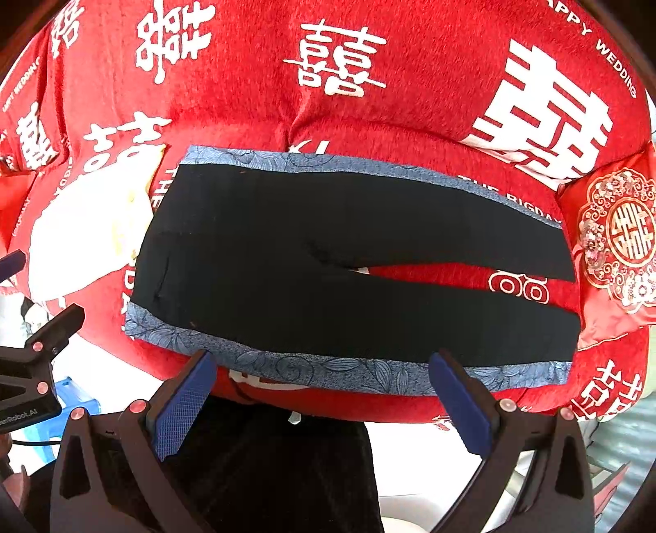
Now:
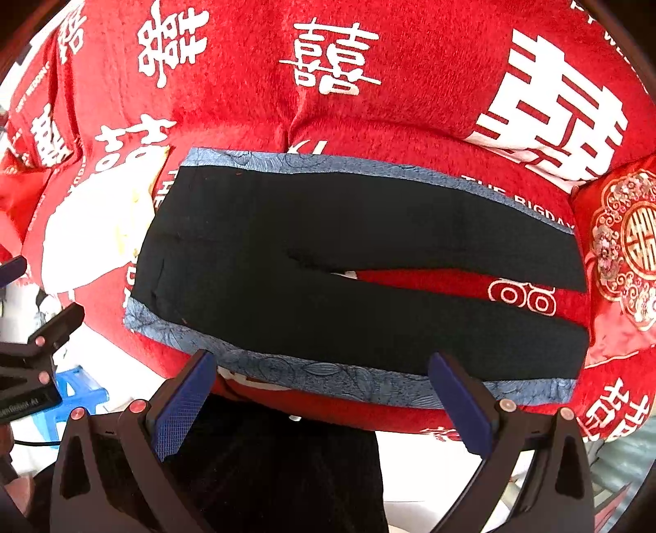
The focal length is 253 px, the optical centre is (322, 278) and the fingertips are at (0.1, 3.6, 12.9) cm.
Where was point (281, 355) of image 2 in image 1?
[300, 354]
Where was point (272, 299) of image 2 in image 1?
[286, 297]
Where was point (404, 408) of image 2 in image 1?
[420, 396]
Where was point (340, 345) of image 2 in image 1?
[354, 339]
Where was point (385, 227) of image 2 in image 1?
[392, 225]
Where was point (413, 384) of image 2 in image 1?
[427, 373]
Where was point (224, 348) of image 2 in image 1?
[239, 350]
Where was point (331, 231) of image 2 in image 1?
[341, 228]
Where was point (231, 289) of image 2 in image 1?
[243, 289]
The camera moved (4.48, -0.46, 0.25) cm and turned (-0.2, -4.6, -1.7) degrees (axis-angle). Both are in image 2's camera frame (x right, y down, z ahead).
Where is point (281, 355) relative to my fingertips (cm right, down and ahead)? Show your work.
Same point in image 1: (300, 354)
Lens distortion: small
With the camera's turn undone = (300, 354) rotated by (0.2, 4.6, 1.7) degrees = (318, 352)
Disparity in x = 318 - 281 = 37 px
Pixels from centre = 318 - 322 = -4 px
Depth = (focal length * move right - pixels from centre * move ahead) / disparity = (253 * 4.48 - (-4) * 0.25) / 37 = (1133.44 - (-1)) / 37 = 1134.44 / 37 = 30.7 cm
Right of the camera ≈ -5.1 cm
Down from the camera ≈ 9.8 cm
Offset = (right, down, depth) - fingertips = (-5.1, 9.8, 30.7) - (0.1, 3.6, 12.9) = (-5.2, 6.2, 17.8) cm
If I closed now, would that point be between the fingertips? no
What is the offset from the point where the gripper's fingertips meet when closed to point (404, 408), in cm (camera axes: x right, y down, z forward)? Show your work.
Same point in image 1: (420, 396)
Lens distortion: noticeable, but triangulation still works here
With the camera's turn undone = (420, 396) rotated by (0.2, 4.6, 1.7) degrees = (440, 402)
Disparity in x = 440 - 404 = 36 px
Pixels from centre = 440 - 322 = 118 px
Depth = (focal length * move right - pixels from centre * move ahead) / disparity = (253 * 4.48 - 118 * 0.25) / 36 = (1133.44 - 29.5) / 36 = 1103.94 / 36 = 30.7 cm
Right of the camera ≈ 11.5 cm
Down from the camera ≈ 18.1 cm
Offset = (right, down, depth) - fingertips = (11.5, 18.1, 30.7) - (0.1, 3.6, 12.9) = (11.4, 14.5, 17.8) cm
If I closed now, would that point be between the fingertips? no
